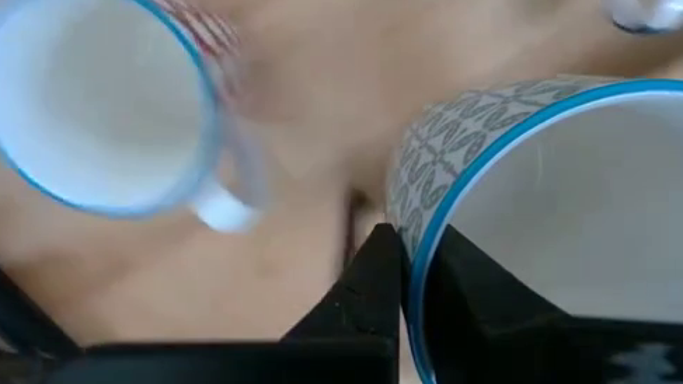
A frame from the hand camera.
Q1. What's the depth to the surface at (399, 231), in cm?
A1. Roughly 9.9 centimeters from the viewpoint.

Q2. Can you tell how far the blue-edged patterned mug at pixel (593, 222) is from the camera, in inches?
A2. Close to 5.4 inches.

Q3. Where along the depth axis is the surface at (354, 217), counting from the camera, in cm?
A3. Maybe 28.2 centimeters.

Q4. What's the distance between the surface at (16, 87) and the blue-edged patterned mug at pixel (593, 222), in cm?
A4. roughly 19.5 centimeters

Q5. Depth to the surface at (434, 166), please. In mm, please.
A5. About 103 millimeters.

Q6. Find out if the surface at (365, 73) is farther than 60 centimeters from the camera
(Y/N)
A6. N.

